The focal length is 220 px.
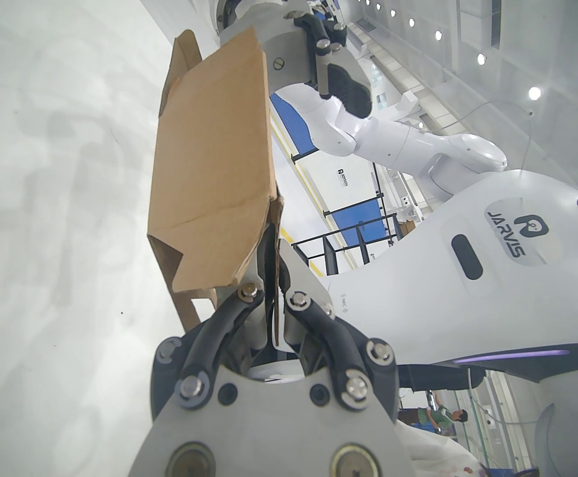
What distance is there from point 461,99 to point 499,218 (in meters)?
5.76

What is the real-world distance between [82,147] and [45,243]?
13.2cm

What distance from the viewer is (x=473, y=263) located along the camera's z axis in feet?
0.90

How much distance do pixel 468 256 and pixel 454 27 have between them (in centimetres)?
572.0

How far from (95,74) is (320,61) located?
349 mm

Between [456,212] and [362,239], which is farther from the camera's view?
[362,239]

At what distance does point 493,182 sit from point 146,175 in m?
0.53

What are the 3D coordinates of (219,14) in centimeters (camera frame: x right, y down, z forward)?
(-5.1, -20.4, 17.9)

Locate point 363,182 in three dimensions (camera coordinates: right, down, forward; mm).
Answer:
(1480, -1021, 3647)

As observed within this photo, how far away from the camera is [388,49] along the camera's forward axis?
4849 mm

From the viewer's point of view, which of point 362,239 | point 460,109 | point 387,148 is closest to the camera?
point 387,148

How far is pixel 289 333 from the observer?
89 mm

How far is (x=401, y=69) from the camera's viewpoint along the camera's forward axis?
4.77 metres

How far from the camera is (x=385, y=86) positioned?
4.99m

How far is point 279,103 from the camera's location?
2.89m

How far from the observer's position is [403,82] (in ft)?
15.60

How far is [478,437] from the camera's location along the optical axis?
343.7 centimetres

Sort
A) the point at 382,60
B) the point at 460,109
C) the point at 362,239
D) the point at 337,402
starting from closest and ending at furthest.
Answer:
1. the point at 337,402
2. the point at 362,239
3. the point at 460,109
4. the point at 382,60

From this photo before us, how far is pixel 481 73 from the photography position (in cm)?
336.5

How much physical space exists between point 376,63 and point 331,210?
4.13 meters

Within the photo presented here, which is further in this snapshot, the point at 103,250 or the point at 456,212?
the point at 456,212

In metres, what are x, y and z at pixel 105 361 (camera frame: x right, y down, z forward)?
(-0.183, 0.128, 0.221)

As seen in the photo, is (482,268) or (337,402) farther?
(482,268)
